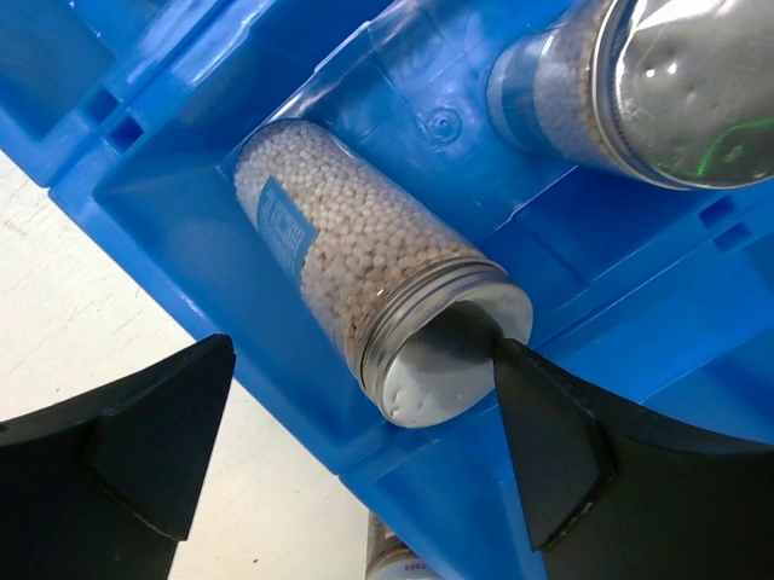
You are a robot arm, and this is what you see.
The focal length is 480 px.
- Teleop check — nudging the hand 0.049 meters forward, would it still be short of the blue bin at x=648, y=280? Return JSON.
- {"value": false}
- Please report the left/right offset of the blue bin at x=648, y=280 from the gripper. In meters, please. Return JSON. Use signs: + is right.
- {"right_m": 0.100}
